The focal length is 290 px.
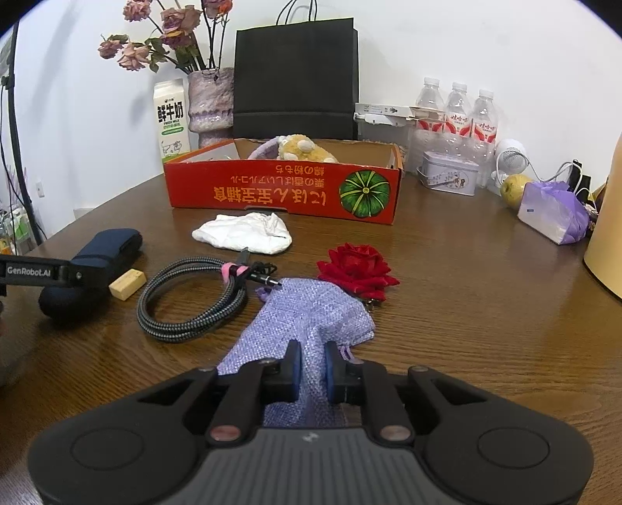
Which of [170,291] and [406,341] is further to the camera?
[170,291]

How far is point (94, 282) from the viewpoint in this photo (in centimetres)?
18.6

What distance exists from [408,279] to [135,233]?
0.279m

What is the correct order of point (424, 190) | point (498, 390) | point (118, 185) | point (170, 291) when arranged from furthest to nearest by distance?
point (118, 185) > point (424, 190) > point (170, 291) > point (498, 390)

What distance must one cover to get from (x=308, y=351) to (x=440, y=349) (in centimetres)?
9.8

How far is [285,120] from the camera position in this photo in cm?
50.8

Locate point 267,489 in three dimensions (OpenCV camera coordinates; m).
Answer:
(-0.008, 0.035, 0.039)

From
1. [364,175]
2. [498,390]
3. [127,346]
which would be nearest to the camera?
[498,390]

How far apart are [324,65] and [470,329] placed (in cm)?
50.4

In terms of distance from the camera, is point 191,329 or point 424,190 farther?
point 424,190

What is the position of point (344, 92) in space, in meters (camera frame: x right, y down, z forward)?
(0.060, -0.343, 0.448)

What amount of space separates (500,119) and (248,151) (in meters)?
0.562

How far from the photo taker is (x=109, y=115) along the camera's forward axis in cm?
68.4

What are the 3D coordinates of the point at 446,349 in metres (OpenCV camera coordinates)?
(0.091, 0.047, 0.177)

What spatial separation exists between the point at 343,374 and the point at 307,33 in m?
0.583

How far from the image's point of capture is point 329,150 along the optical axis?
0.505 metres

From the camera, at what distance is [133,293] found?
220 mm

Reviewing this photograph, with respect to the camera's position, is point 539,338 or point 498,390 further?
point 539,338

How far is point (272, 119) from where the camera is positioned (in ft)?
1.682

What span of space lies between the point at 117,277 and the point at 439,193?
0.501 metres

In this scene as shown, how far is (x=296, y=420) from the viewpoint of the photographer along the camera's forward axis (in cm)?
11.3

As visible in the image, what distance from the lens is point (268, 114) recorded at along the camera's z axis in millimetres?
509

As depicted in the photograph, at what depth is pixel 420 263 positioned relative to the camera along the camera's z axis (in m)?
0.266
